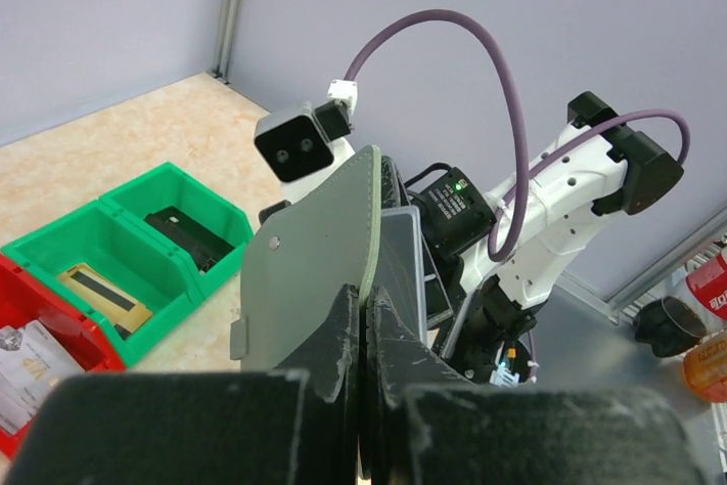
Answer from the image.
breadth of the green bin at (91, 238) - 4.5 in
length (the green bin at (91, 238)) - 7.2 in
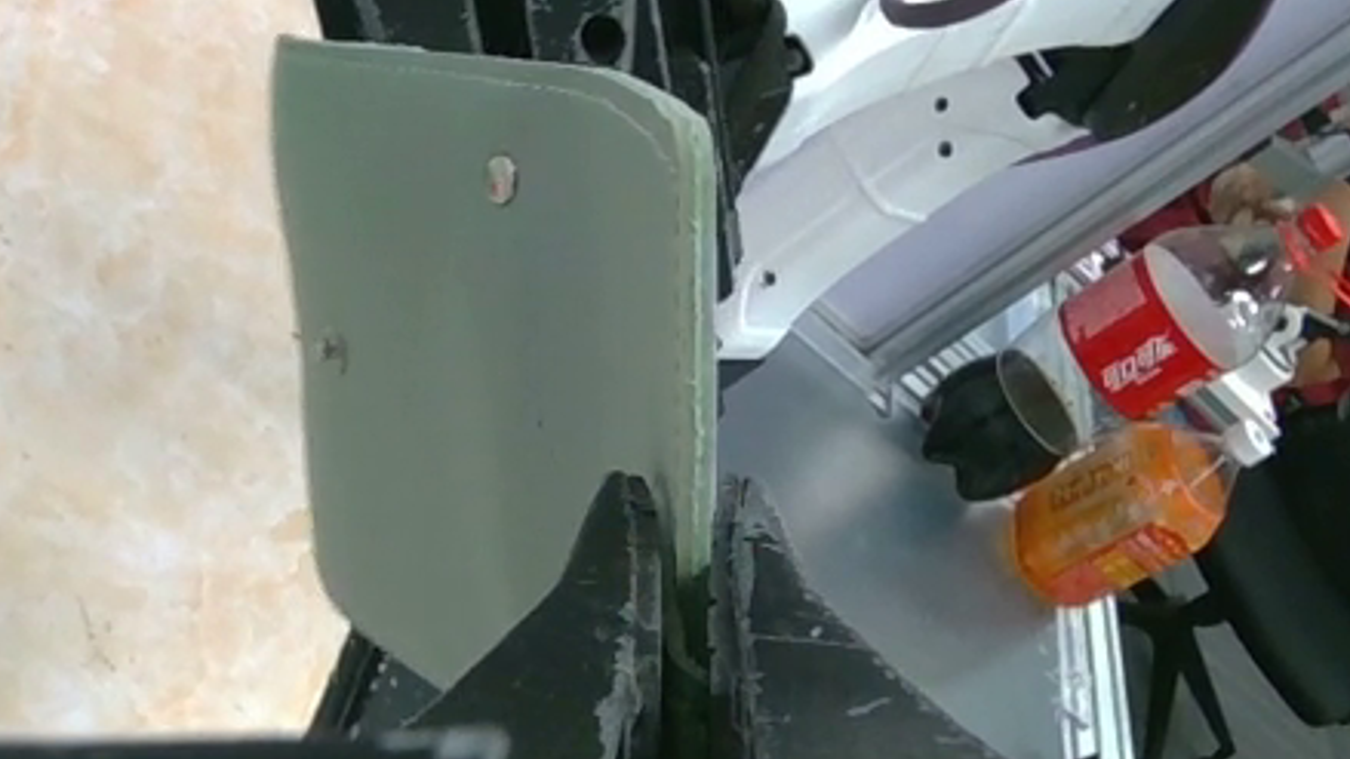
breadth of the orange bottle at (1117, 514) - 4.0 in
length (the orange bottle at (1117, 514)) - 6.9 in
